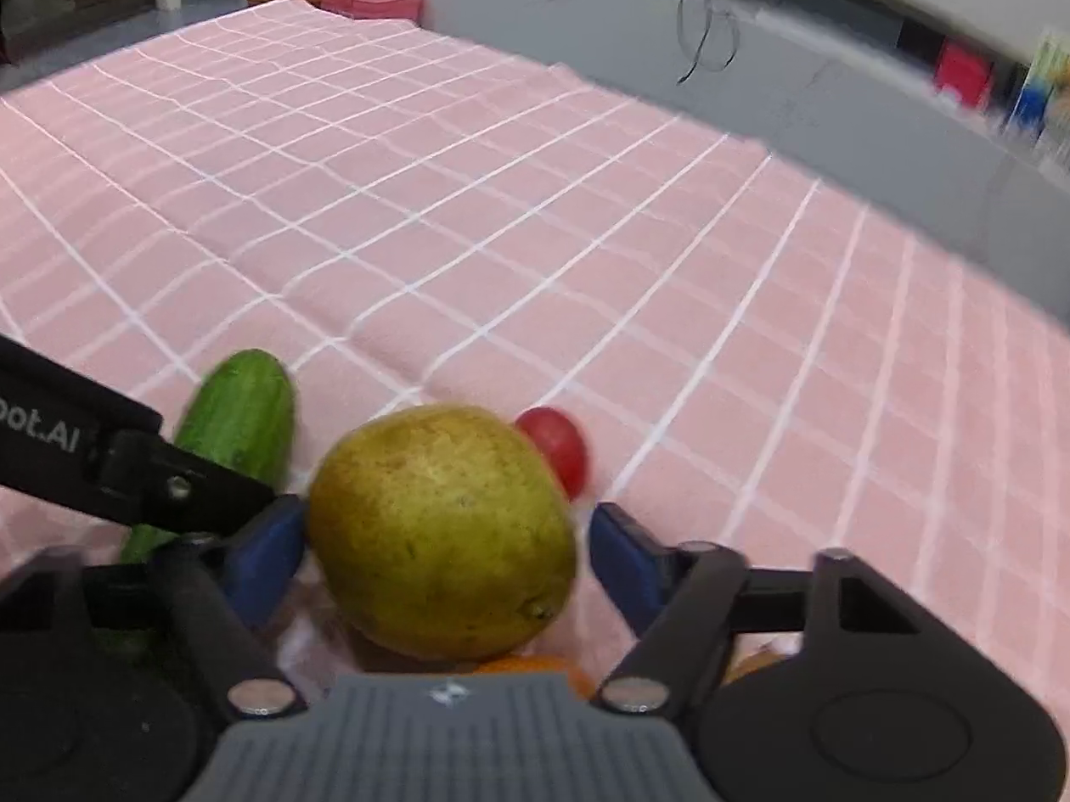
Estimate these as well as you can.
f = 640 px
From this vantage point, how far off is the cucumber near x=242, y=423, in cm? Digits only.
17.0
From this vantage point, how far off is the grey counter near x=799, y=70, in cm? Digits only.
118.8
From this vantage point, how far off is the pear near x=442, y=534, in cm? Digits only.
11.1
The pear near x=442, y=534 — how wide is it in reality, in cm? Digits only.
5.4
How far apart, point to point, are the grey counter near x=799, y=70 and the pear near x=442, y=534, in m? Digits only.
1.511
